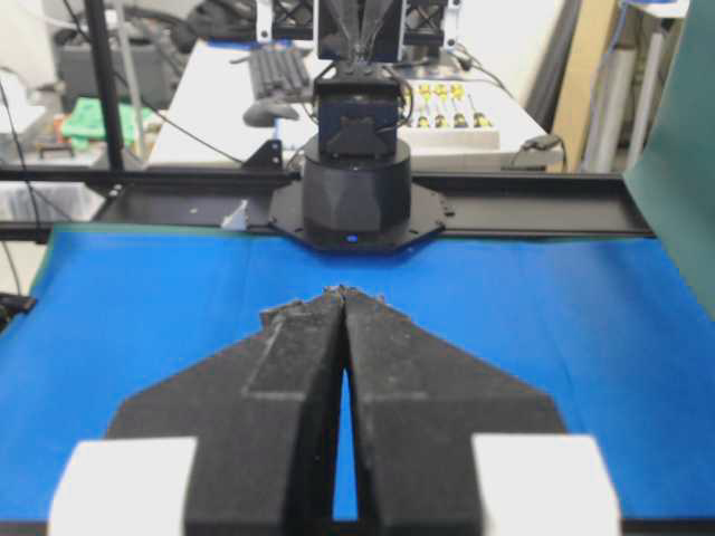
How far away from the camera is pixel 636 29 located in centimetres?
264.4

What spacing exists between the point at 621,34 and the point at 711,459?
8.190ft

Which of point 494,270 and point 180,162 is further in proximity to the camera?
point 180,162

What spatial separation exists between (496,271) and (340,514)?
0.366 metres

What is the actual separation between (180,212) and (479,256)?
0.365 meters

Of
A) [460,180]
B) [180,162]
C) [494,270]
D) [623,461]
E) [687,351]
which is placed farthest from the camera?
[180,162]

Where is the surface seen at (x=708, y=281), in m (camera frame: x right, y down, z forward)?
(0.349, 0.003, 0.710)

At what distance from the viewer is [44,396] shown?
57.5 cm

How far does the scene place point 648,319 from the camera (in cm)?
69.0

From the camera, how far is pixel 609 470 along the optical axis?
52.2 centimetres

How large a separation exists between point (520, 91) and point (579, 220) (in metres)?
2.295

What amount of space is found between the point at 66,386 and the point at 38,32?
3462mm

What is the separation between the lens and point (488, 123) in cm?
126.0

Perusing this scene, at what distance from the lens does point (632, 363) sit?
63.2 centimetres

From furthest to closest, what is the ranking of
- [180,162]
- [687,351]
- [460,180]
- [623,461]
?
[180,162] > [460,180] > [687,351] > [623,461]

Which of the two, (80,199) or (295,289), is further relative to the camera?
(80,199)

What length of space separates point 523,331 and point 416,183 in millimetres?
342

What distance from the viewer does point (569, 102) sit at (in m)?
2.990

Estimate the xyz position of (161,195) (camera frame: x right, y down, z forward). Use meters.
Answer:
(-0.244, -0.105, 0.925)

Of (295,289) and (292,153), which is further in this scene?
(292,153)

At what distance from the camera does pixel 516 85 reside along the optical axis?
9.862 feet

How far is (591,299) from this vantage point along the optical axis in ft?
2.363

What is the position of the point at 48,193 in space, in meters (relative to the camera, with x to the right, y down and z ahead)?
(-0.414, -0.116, 0.986)
